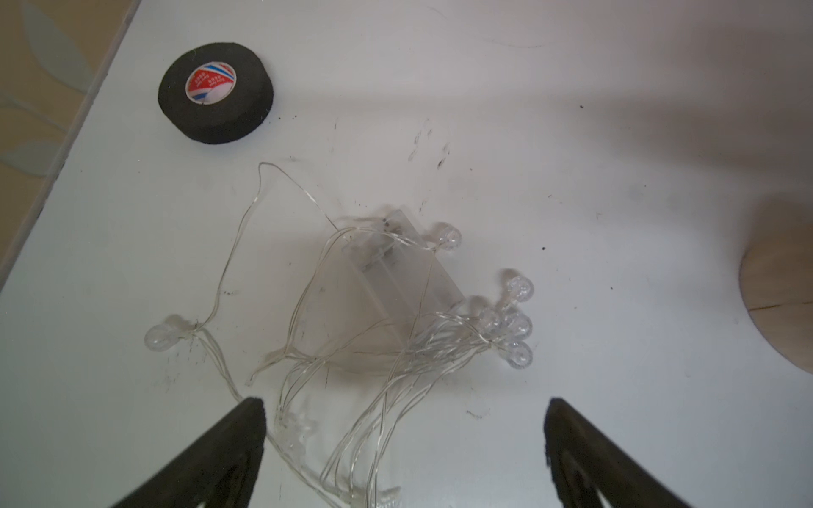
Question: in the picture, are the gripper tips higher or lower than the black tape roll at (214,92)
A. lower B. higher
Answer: A.

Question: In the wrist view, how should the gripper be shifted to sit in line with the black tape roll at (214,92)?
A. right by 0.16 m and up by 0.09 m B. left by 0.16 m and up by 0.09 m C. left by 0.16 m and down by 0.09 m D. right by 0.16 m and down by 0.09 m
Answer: B.

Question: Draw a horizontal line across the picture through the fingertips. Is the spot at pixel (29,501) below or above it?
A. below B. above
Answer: A.

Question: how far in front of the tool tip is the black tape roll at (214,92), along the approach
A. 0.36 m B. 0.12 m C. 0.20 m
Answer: C.

